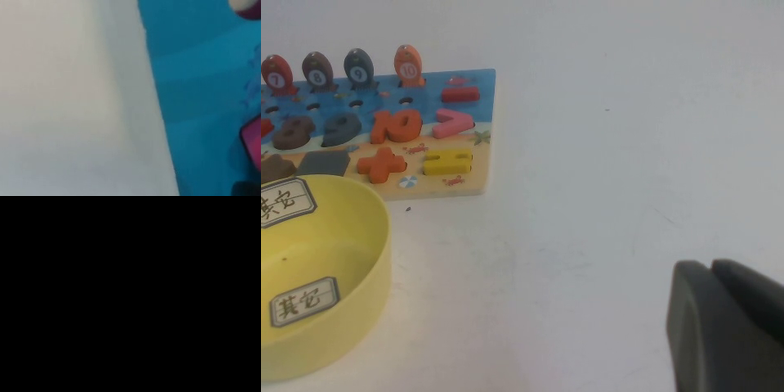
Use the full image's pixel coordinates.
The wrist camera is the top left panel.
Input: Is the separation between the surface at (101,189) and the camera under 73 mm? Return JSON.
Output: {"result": false}
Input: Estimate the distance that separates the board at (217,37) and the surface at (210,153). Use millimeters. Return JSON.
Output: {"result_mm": 26}
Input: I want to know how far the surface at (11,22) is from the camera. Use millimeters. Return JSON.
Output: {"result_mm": 117}
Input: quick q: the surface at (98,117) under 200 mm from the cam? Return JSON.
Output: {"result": true}
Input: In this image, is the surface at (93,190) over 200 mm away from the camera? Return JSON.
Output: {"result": false}
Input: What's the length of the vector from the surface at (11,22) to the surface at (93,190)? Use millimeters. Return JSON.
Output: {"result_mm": 45}
